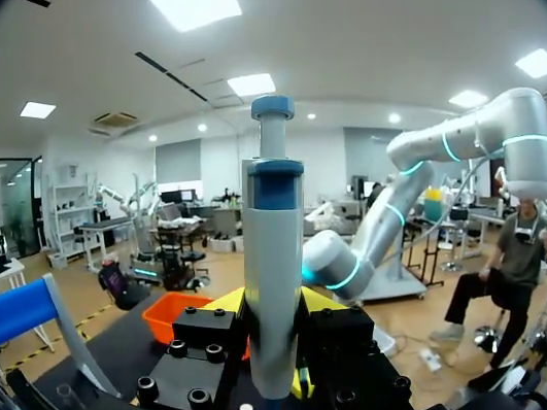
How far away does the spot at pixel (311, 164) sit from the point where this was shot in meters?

5.12

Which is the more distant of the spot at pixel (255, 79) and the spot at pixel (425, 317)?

spot at pixel (255, 79)

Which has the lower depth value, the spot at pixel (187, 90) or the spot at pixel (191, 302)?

spot at pixel (191, 302)

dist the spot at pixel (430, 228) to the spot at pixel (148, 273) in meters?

3.27

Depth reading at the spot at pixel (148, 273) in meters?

2.31

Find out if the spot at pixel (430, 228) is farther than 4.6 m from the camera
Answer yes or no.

no

